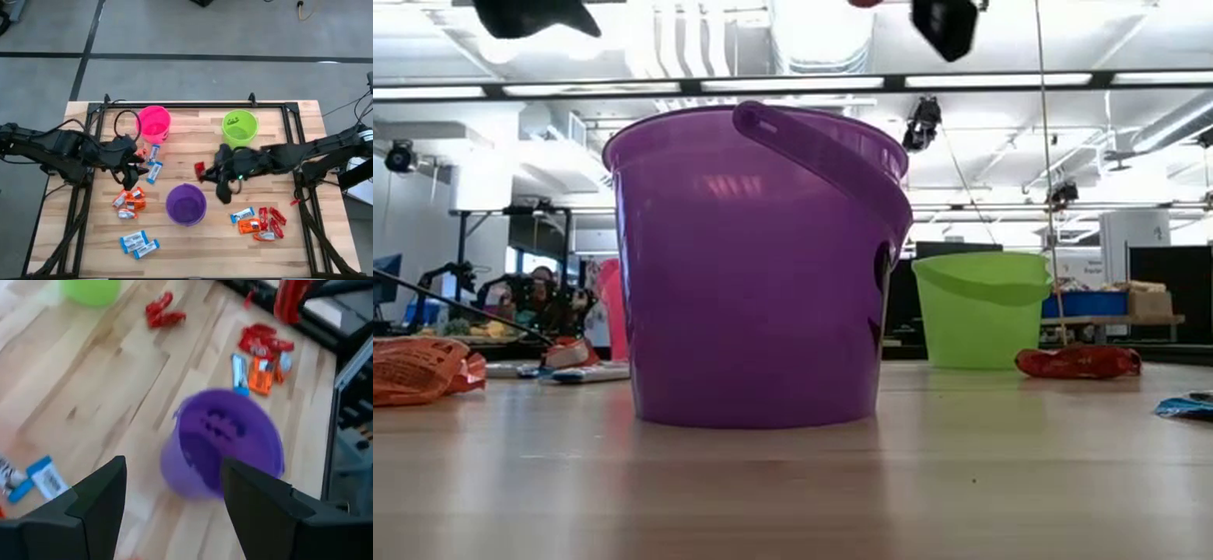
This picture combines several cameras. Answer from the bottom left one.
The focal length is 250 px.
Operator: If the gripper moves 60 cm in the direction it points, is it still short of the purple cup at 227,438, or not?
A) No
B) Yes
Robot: A
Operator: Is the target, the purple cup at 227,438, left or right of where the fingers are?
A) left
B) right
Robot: B
